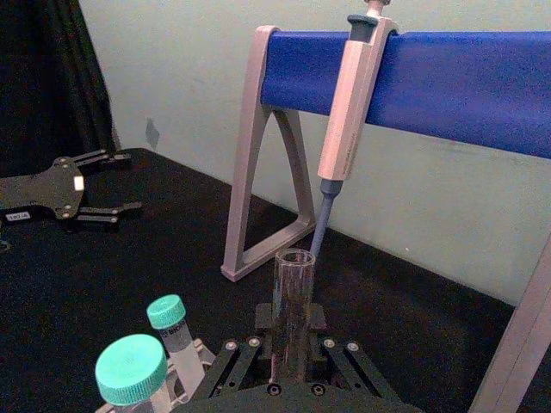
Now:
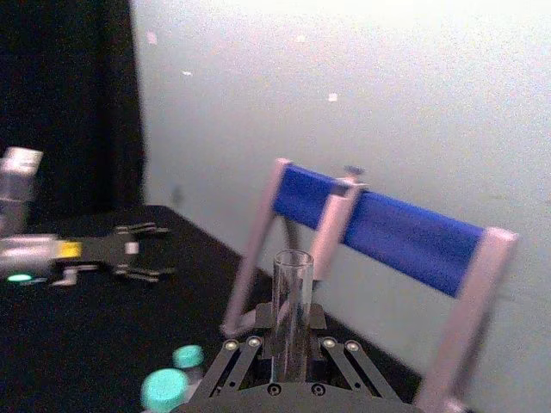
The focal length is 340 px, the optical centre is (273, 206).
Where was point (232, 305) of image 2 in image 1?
[227, 242]
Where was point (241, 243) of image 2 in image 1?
[232, 172]
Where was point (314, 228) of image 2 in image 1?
[324, 112]
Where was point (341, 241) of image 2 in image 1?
[366, 119]
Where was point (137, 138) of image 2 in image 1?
[90, 74]
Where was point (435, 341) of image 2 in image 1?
[493, 244]
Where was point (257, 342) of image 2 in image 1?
on the gripper
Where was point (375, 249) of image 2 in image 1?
[421, 118]
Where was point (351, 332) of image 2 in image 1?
[380, 252]
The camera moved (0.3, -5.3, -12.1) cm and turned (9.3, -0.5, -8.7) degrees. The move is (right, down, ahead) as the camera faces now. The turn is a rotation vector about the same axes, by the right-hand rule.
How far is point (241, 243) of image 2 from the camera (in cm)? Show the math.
In image 1: (232, 172)
Lens distortion: small
Corrected for the turn = (232, 172) rotated by (-9.3, 0.5, 8.7) degrees = (237, 222)
Disparity in y = 222 - 243 = -21 px
Pixels from centre = 222 - 206 = 16 px
Depth = (focal length × move down - pixels from centre × move ahead) / disparity = (340 × (-5.3) - 16 × (-12.1)) / (-21) = (-1802 - (-193.6)) / (-21) = -1608.4 / (-21) = 76.6 cm
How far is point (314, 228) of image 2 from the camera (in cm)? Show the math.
In image 1: (324, 112)
Lens distortion: small
Corrected for the turn = (324, 112) rotated by (-9.3, 0.5, 8.7) degrees = (335, 178)
Disparity in y = 178 - 228 = -50 px
Pixels from centre = 178 - 206 = -28 px
Depth = (focal length × move down - pixels from centre × move ahead) / disparity = (340 × (-5.3) - (-28) × (-12.1)) / (-50) = (-1802 - 338.8) / (-50) = -2140.8 / (-50) = 42.8 cm
